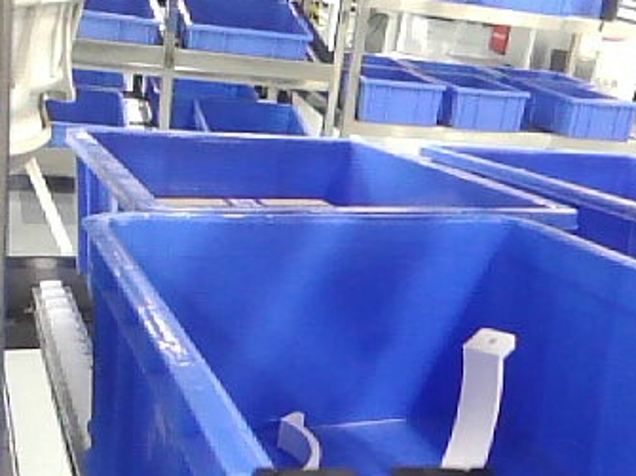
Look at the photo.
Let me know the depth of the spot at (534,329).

about 646 mm

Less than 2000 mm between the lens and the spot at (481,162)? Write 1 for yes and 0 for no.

1

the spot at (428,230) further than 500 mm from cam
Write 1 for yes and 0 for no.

1

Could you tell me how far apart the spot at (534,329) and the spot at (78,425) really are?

about 310 mm

